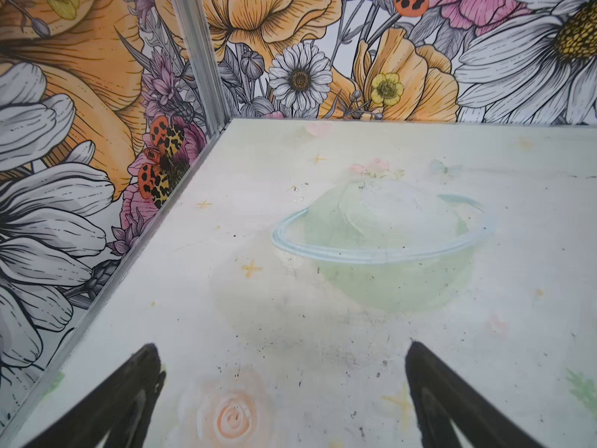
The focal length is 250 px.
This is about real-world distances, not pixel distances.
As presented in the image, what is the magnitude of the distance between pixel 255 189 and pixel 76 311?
0.278m

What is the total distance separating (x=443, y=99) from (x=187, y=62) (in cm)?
49.2

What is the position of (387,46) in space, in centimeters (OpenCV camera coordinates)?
(15.3, -28.8, 43.7)

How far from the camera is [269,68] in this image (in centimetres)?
50.2

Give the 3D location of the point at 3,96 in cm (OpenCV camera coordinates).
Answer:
(-27.5, -11.1, 21.6)

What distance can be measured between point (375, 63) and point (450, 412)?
510 mm

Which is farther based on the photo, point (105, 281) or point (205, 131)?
point (205, 131)

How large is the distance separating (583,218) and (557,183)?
6.1 cm

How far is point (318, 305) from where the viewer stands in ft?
0.866

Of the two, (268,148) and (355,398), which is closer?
(355,398)

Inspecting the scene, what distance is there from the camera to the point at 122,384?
72 mm

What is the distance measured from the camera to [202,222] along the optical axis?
35.1 centimetres

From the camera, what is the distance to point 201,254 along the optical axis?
0.314 metres

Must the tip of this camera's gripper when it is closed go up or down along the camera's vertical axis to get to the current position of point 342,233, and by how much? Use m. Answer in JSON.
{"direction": "up", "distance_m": 0.038}

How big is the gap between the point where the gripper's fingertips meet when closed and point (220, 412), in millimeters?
162

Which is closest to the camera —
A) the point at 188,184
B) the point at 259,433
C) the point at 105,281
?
the point at 259,433

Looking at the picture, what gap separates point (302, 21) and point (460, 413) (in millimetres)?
532

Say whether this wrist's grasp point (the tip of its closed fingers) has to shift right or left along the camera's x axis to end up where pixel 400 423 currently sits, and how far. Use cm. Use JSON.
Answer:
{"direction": "right", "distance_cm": 8.4}

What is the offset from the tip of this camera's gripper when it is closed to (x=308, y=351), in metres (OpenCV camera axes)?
(0.014, 0.062, 0.141)

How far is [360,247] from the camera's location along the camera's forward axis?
1.007 feet

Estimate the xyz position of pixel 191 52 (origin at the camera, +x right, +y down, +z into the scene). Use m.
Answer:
(-0.211, -0.314, 0.473)

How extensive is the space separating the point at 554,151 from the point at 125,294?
0.629 meters

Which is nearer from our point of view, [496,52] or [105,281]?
[105,281]

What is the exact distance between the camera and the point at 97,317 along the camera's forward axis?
0.267 meters

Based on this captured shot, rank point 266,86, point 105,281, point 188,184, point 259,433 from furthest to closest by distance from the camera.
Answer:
point 266,86
point 188,184
point 105,281
point 259,433

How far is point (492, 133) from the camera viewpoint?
1.429 ft

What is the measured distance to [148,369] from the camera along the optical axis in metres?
0.086
